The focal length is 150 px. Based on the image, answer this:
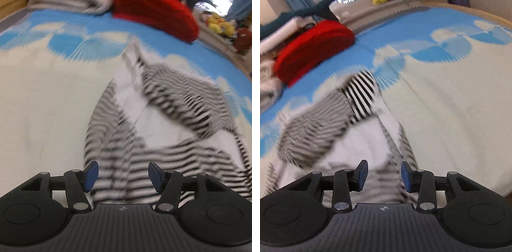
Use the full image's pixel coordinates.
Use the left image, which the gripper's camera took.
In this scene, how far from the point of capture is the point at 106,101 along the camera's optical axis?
27.9 centimetres

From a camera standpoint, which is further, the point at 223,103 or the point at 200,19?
the point at 200,19

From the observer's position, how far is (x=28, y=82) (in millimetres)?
274

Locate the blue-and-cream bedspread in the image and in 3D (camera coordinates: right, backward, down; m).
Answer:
[31,106], at (-0.193, -0.247, -0.041)

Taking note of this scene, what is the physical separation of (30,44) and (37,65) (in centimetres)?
14.9

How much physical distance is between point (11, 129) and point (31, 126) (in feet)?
0.152

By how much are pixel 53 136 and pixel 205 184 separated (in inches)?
9.35

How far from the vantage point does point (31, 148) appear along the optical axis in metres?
0.207

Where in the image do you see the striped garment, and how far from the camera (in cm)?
(176, 116), 31.5 cm

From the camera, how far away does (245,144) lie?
1.260 ft

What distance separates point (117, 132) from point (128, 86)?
0.142 m

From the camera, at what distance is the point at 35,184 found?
0.245 feet

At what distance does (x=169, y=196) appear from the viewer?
66 mm

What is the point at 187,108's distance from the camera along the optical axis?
315 mm

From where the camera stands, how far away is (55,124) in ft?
0.801

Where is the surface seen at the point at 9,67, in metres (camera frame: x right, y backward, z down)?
(-0.319, -0.279, -0.164)

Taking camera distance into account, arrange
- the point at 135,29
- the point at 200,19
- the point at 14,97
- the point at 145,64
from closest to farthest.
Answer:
the point at 14,97
the point at 145,64
the point at 135,29
the point at 200,19

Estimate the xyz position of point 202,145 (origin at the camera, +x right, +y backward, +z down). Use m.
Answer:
(0.182, -0.305, 0.046)

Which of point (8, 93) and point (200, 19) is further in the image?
point (200, 19)
